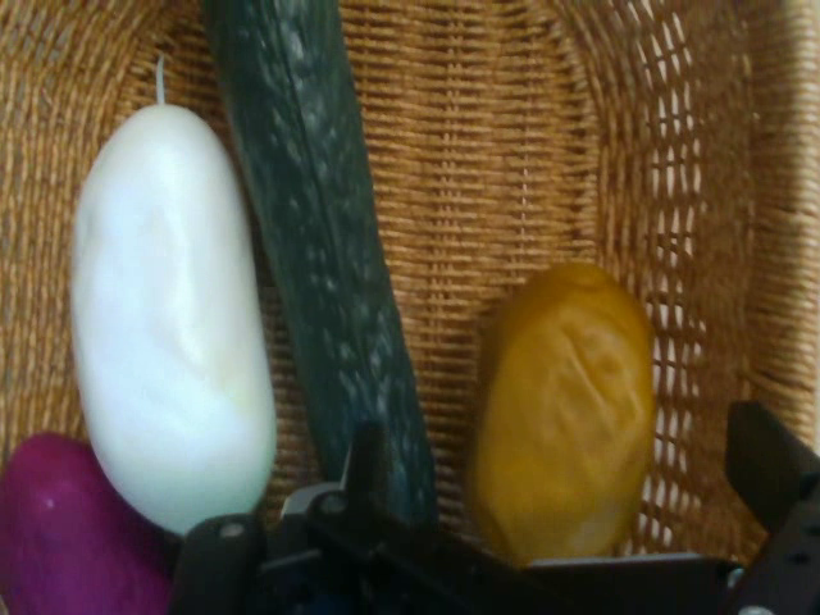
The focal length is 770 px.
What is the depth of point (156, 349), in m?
0.22
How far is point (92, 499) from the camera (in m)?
0.23
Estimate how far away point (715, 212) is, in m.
0.24
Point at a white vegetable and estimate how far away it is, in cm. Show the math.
Pixel: (167, 346)
Edges: (72, 331), (260, 304)
Apparent size = sqrt((260 - 72)**2 + (331 - 304)**2) = 190 px
Physical size ~ 5.3 cm
Distance from the camera = focal length * physical size / apparent size = 770 * 5.3 / 190 = 21.5 cm
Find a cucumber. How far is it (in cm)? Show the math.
Pixel: (328, 281)
Edges: (272, 270), (381, 247)
Apparent size = sqrt((381 - 272)**2 + (270 - 247)**2) = 111 px
Physical size ~ 3.4 cm
Distance from the camera = focal length * physical size / apparent size = 770 * 3.4 / 111 = 23.6 cm
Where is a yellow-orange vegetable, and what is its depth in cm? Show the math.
Pixel: (565, 404)
Edges: (480, 405), (655, 427)
Apparent size = sqrt((655 - 480)**2 + (427 - 405)**2) = 176 px
Physical size ~ 5.1 cm
Distance from the camera = focal length * physical size / apparent size = 770 * 5.1 / 176 = 22.3 cm
